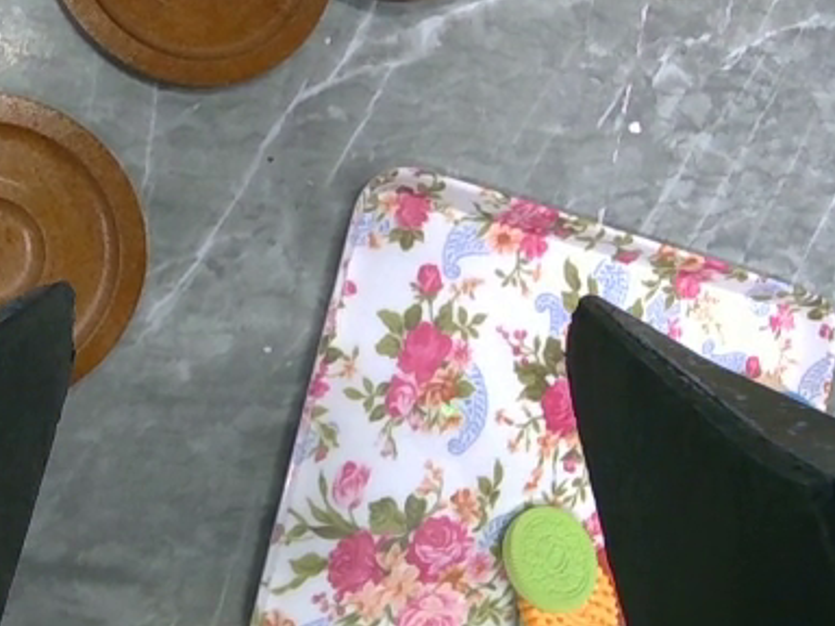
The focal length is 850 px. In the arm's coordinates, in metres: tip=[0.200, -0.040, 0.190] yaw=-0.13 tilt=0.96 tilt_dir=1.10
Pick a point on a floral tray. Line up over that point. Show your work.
Floral tray: pixel (438, 427)
Spot straight below the gripper: (127, 253)
Error right in the picture ~ 0.134 m
Error up in the picture ~ -0.077 m
Picture right, in the arm's axes = (cos(yaw), sin(yaw)) = (cos(-0.13), sin(-0.13)) = (0.992, -0.130)
Picture up, in the arm's axes = (-sin(yaw), cos(yaw)) = (0.130, 0.992)
Move = error right * picture right + error up * picture up = 0.134 * (0.992, -0.130) + (-0.077) * (0.130, 0.992) = (0.123, -0.094) m
Target = tip + move = (0.200, -0.040) + (0.123, -0.094) = (0.323, -0.134) m
Distance to move = sqrt(0.123**2 + (-0.094)**2) = 0.155 m
Lined up to begin with (within 0.02 m)? 0.155 >= 0.02, so no
